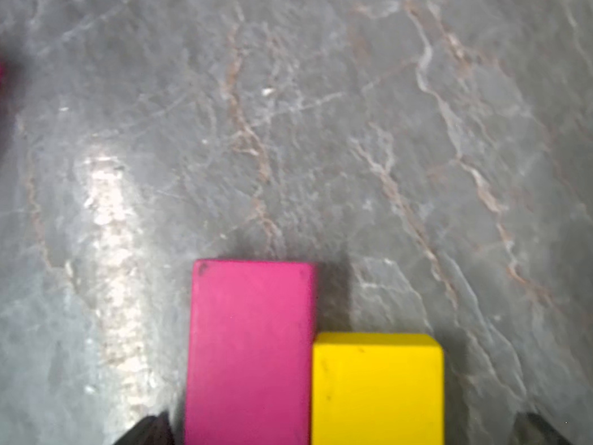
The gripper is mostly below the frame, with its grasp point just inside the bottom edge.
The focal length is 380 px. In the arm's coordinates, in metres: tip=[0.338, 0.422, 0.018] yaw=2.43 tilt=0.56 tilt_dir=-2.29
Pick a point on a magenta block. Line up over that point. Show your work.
Magenta block: at (246, 402)
Going straight down, the gripper lands at: (343, 433)
Error right in the image ≈ -0.022 m
Error up in the image ≈ 0.010 m
Image right, in the arm's axes = (cos(yaw), sin(yaw)) = (cos(2.43), sin(2.43)) = (-0.757, 0.653)
Image up, in the arm's axes = (-sin(yaw), cos(yaw)) = (-0.653, -0.757)
Move = error right × image right + error up × image up = -0.022 × (-0.757, 0.653) + 0.010 × (-0.653, -0.757) = (0.010, -0.022) m
Target = tip + move = (0.338, 0.422) + (0.010, -0.022) = (0.348, 0.400) m
Length of the move = √(0.010² + (-0.022)²) = 0.024 m
Already lined up (within 0.02 m)? 0.024 ≥ 0.02, so no
